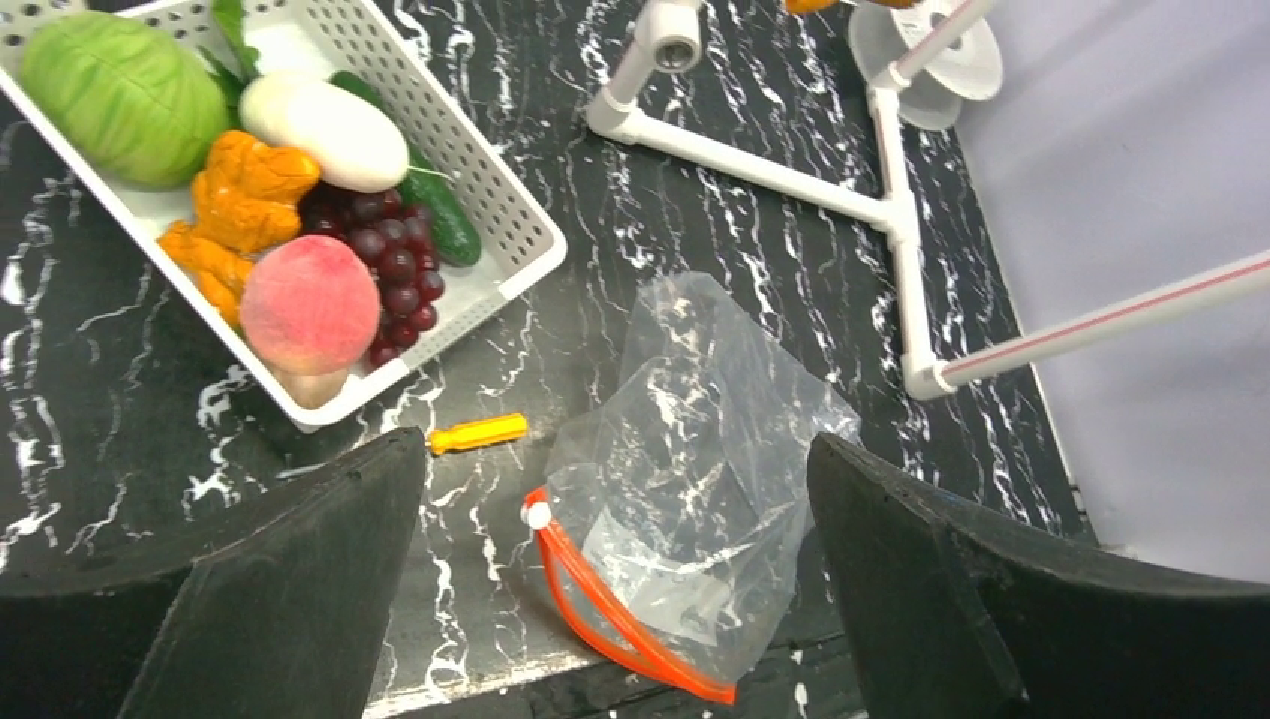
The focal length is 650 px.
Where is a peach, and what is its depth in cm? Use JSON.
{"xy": [310, 292], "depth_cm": 33.7}
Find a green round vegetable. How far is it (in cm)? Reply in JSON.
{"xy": [125, 90], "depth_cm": 34.4}
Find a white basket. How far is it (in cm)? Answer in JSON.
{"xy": [319, 36], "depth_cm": 48.4}
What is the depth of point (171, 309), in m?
0.41
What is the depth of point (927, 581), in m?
0.09
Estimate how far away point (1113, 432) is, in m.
0.77
